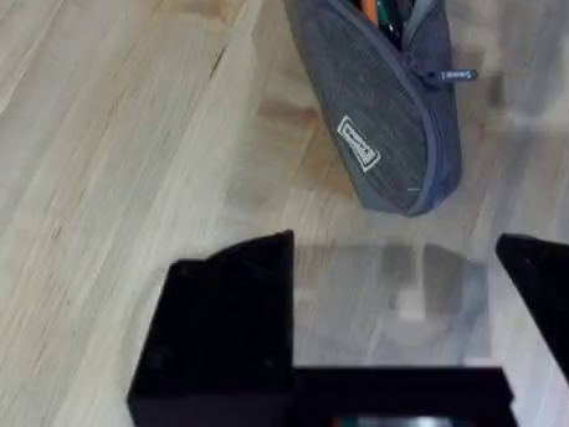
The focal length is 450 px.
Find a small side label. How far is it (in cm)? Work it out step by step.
Position in the image: (365, 153)
Opposite edges: (339, 124), (375, 166)
Size in pixels = √((375 - 339)² + (166 - 124)²) = 55 px
True size ≈ 3.8 cm
Distance from the camera = focal length × true size / size in pixels = 450 × 3.8 / 55 = 31.1 cm
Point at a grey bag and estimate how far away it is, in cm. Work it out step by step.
Position in the image: (382, 86)
Opposite edges: (321, 105), (459, 71)
Size in pixels = √((459 - 321)² + (105 - 71)²) = 142 px
True size ≈ 9.3 cm
Distance from the camera = focal length × true size / size in pixels = 450 × 9.3 / 142 = 29.5 cm
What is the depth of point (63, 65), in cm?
35.6
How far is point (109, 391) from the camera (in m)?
0.308
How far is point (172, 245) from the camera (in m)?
0.328
